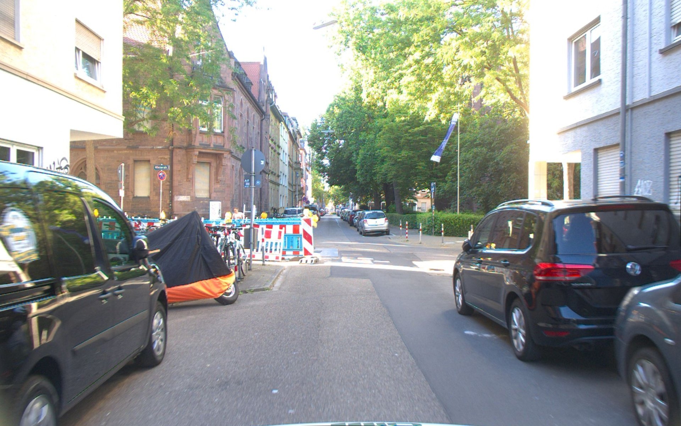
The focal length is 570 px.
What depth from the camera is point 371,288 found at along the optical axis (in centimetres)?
1125

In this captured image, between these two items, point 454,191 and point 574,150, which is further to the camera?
point 454,191

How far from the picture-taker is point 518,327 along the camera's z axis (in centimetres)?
627

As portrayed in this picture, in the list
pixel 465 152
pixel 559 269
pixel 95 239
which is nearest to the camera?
pixel 95 239

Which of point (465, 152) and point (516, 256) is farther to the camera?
point (465, 152)

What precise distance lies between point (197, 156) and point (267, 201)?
22236 mm

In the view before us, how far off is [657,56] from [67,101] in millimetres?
12533

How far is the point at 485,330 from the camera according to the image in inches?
296

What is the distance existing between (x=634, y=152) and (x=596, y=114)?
190 centimetres

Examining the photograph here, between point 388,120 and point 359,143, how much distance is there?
14.6ft

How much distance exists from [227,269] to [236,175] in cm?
2898

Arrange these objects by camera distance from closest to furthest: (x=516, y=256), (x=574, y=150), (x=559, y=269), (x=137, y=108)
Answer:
(x=559, y=269) < (x=516, y=256) < (x=574, y=150) < (x=137, y=108)

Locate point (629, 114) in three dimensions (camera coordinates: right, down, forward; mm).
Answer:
(5538, -1766, 11207)

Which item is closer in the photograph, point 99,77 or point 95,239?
point 95,239

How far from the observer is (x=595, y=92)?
12.7m

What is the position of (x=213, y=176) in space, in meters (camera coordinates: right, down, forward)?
(-7.81, -1.83, 33.76)

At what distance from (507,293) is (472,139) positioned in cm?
3238

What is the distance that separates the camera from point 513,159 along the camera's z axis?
107 ft

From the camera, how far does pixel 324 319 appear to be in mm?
8084

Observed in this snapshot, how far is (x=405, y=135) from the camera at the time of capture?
4178 cm

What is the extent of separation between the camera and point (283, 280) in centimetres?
1255

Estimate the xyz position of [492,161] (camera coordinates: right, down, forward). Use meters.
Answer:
(8.55, -2.67, 33.54)

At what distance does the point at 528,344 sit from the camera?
6.05 m
